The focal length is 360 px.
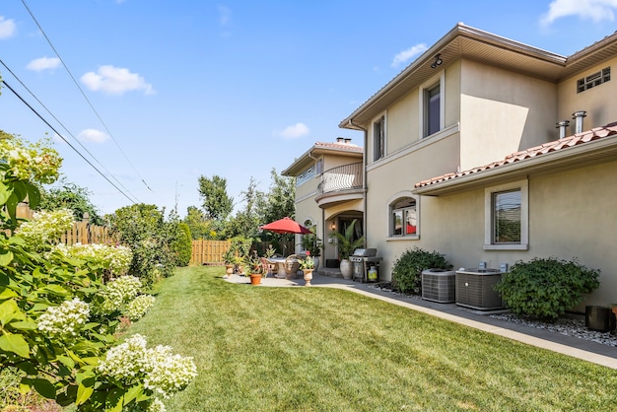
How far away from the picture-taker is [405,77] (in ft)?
36.7

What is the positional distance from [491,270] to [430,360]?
15.0 feet

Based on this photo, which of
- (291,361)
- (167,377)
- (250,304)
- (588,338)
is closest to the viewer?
(167,377)

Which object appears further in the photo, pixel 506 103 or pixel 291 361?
pixel 506 103

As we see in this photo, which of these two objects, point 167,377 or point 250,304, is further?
point 250,304

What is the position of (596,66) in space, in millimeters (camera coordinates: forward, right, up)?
(9807, 7866, 3804)

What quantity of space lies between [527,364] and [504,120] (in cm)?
777

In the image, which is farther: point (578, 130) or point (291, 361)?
point (578, 130)

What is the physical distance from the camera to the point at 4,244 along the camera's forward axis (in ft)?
5.41

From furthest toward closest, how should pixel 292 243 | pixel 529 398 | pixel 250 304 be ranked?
1. pixel 292 243
2. pixel 250 304
3. pixel 529 398

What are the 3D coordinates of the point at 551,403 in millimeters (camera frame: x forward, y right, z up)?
(3630, 2462, -2002)

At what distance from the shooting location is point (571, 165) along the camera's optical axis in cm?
708

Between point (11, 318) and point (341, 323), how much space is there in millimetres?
6126

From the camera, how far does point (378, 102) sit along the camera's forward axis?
43.3ft

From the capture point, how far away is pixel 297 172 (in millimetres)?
24483

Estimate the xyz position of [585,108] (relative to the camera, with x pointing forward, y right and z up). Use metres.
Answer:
(10.09, 7.79, 2.73)

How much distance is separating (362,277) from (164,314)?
7453 millimetres

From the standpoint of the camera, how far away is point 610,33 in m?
8.98

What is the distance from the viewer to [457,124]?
32.1 ft

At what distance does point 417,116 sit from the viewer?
1175 centimetres

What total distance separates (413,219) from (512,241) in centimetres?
366

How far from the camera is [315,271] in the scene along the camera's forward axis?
689 inches

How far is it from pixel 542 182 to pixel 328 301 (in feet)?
18.7
